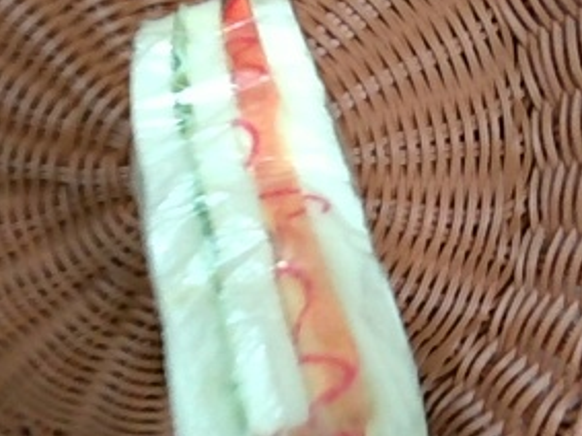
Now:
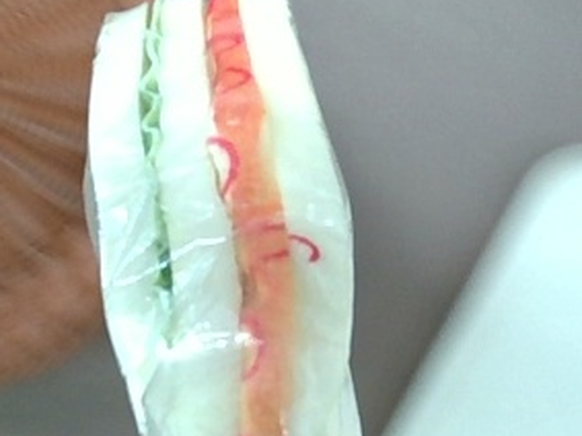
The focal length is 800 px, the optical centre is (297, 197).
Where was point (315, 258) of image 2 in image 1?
moved
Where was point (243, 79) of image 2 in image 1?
moved
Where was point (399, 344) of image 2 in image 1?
out of view
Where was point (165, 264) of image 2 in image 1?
moved
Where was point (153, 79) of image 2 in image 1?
moved
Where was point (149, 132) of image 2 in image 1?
moved
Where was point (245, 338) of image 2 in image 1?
moved
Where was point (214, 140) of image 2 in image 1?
moved
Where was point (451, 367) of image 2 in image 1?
out of view
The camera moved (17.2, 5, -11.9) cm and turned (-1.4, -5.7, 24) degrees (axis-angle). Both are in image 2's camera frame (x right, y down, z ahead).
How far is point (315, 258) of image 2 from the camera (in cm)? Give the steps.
Same point in image 1: it moved, so can't triangulate
Depth by eye ≈ 14.0 cm
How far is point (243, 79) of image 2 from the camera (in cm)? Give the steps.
Same point in image 1: it moved, so can't triangulate
Depth by eye ≈ 15.7 cm
